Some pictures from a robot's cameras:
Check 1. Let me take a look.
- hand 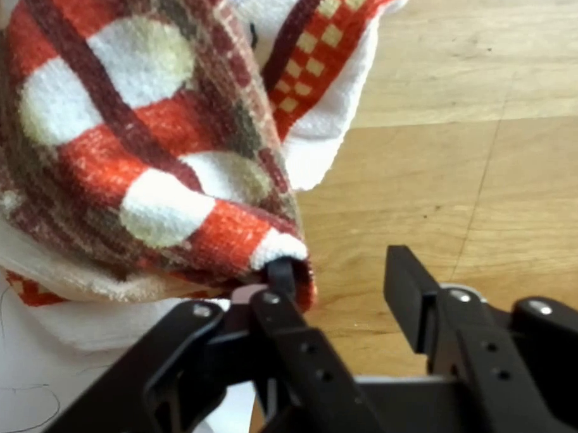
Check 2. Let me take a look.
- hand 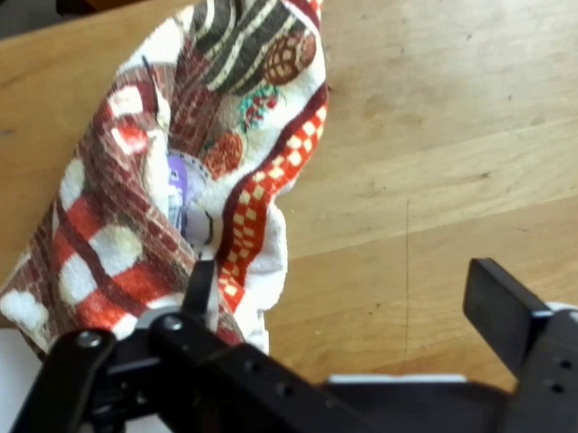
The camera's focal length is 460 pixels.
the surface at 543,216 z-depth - 316 mm.
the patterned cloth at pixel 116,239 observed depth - 249 mm.
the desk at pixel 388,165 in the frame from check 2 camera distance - 311 mm.
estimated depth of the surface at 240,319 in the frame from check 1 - 125 mm.
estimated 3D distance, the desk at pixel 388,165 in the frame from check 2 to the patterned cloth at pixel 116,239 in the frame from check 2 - 178 mm.
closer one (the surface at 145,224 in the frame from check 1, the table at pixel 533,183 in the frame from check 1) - The surface at 145,224 in the frame from check 1.
